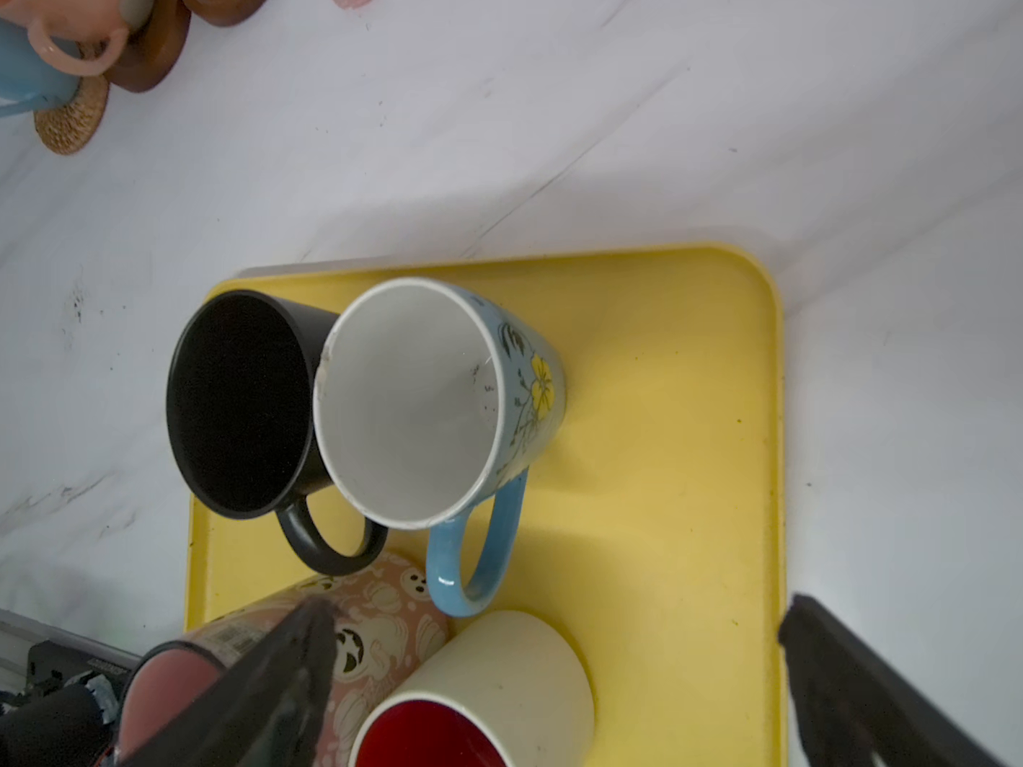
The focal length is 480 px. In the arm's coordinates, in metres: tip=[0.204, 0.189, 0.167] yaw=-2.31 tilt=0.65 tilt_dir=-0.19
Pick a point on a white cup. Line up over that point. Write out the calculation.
White cup: at (482, 712)
Going straight down, the gripper lands at: (665, 482)
Gap right in the picture ~ -0.058 m
Gap up in the picture ~ -0.070 m
Picture right, in the arm's axes = (cos(yaw), sin(yaw)) = (cos(-2.31), sin(-2.31)) = (-0.674, -0.739)
Picture up, in the arm's axes = (-sin(yaw), cos(yaw)) = (0.739, -0.674)
Move = gap right * picture right + gap up * picture up = -0.058 * (-0.674, -0.739) + (-0.070) * (0.739, -0.674) = (-0.013, 0.090) m
Goal = tip + move = (0.204, 0.189) + (-0.013, 0.090) = (0.191, 0.279) m
Length of the move = sqrt((-0.013)**2 + 0.090**2) = 0.091 m
Already lined up (within 0.02 m)? 0.091 >= 0.02, so no
